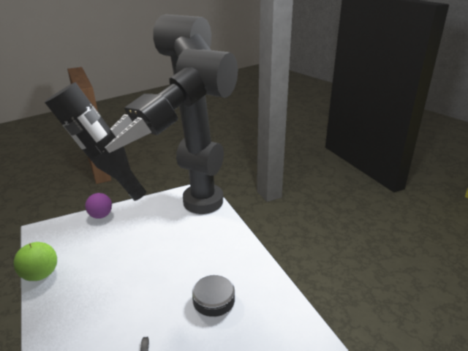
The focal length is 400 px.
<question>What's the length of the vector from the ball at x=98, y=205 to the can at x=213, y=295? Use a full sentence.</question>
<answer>The vector from the ball at x=98, y=205 to the can at x=213, y=295 has a length of 41.8 cm.</answer>
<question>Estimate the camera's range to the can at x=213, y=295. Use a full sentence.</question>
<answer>In this image, the depth of the can at x=213, y=295 is roughly 76.5 cm.</answer>
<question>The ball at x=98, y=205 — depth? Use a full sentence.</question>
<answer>The ball at x=98, y=205 lies at roughly 100.5 cm from the camera.</answer>
